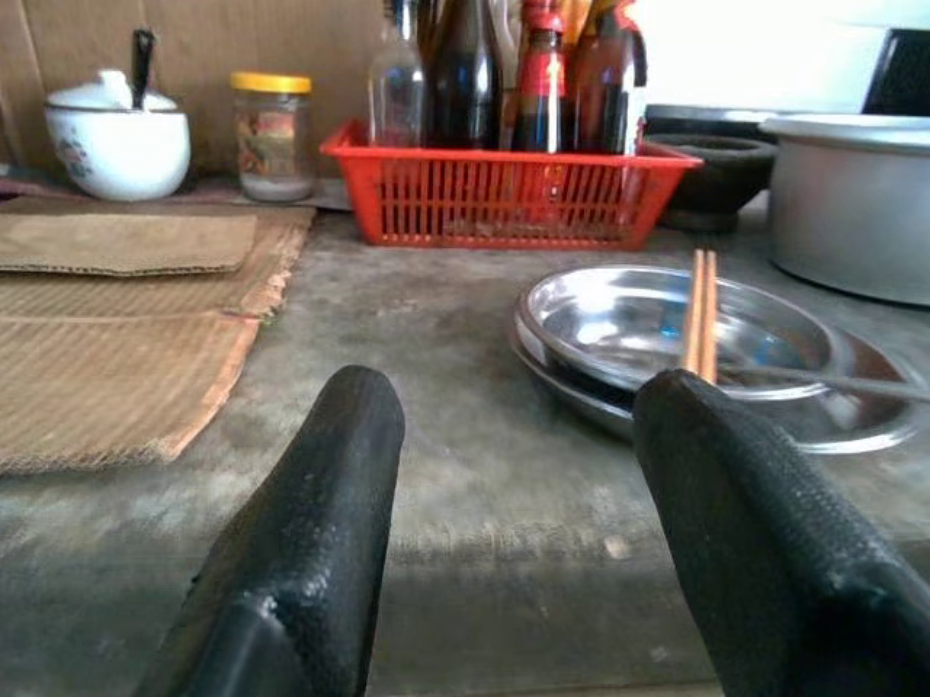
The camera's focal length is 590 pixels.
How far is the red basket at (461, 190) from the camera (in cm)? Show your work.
True size ≈ 26.8 cm
Endpoints: (348, 182), (664, 205)
Size in pixels = √((664 − 348)² + (205 − 182)²) = 317 px
Depth = focal length × true size / size in pixels = 590 × 26.8 / 317 = 49.9 cm
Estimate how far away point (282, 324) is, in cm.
35.4
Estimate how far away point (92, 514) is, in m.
0.200
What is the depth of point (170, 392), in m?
0.261
